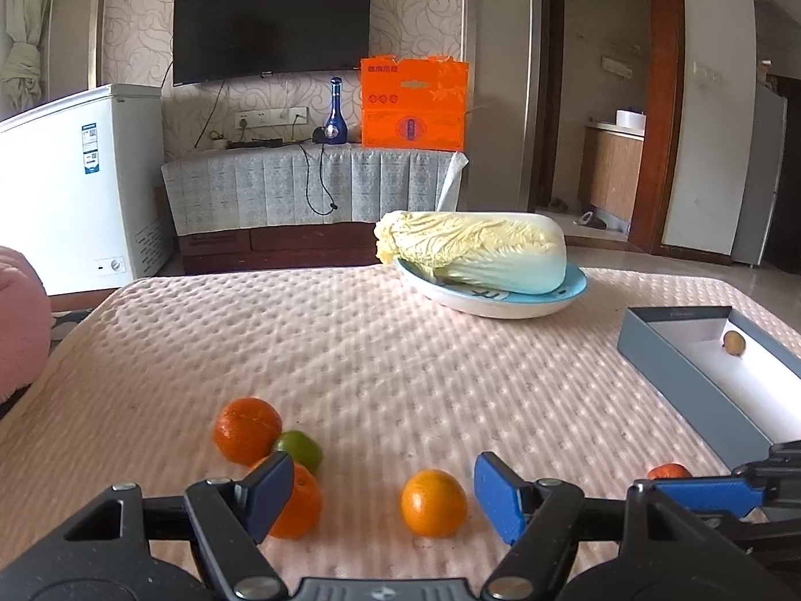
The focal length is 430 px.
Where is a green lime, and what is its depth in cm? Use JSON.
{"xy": [301, 442], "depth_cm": 22.2}
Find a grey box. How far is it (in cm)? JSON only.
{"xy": [738, 442], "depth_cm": 21.2}
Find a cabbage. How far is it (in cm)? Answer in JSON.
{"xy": [502, 253], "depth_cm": 40.2}
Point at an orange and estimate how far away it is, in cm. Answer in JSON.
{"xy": [432, 501], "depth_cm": 19.0}
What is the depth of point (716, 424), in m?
0.235
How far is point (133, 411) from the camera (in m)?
0.264
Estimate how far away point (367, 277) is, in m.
0.472
